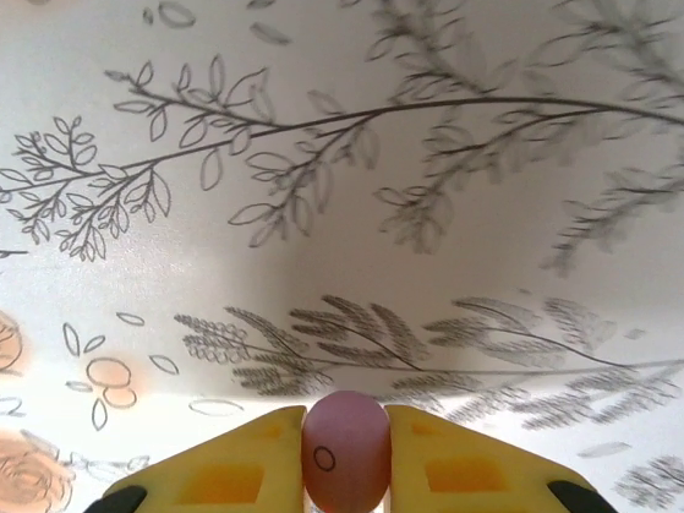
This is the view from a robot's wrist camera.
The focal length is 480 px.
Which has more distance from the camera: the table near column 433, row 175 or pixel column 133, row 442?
pixel column 133, row 442
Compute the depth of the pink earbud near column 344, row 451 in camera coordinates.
about 7.7 cm
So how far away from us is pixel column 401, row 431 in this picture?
about 8.0 cm
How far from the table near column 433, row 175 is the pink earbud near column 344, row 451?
about 4.8 cm
